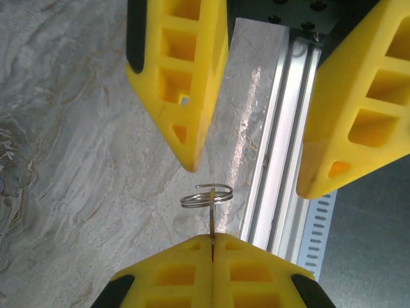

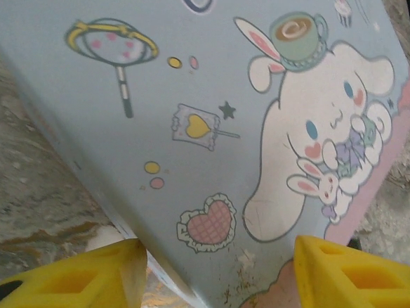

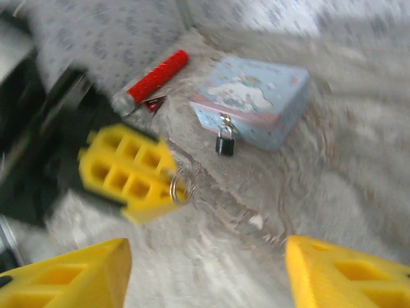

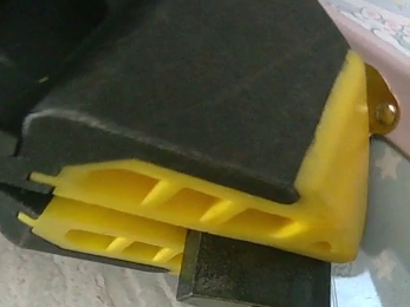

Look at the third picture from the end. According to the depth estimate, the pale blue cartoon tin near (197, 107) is 0.079m from the camera.
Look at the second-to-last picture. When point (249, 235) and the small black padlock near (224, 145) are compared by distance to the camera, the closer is point (249, 235).
